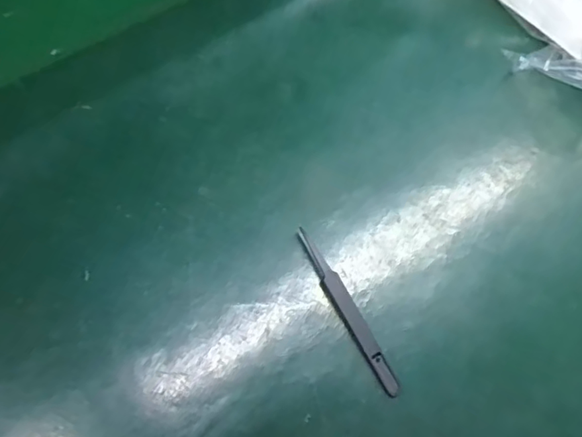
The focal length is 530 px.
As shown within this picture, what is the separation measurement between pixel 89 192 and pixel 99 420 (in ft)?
0.465

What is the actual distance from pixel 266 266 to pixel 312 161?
0.252 feet

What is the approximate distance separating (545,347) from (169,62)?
306mm

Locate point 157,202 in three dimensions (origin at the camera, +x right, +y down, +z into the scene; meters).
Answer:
(-0.086, -0.010, 0.342)

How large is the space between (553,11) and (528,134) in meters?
0.081

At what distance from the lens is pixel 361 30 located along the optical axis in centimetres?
37.8

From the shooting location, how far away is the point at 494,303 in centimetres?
33.6

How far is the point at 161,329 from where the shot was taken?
0.323m

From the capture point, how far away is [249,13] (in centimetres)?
37.5

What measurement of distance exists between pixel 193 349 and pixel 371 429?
0.117 meters

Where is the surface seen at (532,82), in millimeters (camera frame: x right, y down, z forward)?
(166, -93, 373)

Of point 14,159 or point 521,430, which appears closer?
point 521,430

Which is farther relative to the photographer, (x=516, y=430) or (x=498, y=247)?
(x=498, y=247)

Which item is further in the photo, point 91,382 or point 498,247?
point 498,247

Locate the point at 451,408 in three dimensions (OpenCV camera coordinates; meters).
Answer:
(0.096, 0.113, 0.317)

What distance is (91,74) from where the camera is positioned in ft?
1.189

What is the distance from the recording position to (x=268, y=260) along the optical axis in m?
0.333

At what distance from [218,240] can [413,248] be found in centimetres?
12.5

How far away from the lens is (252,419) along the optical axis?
0.313 meters

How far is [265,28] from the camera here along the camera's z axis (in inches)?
14.71

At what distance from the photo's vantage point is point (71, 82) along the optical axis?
0.363 m
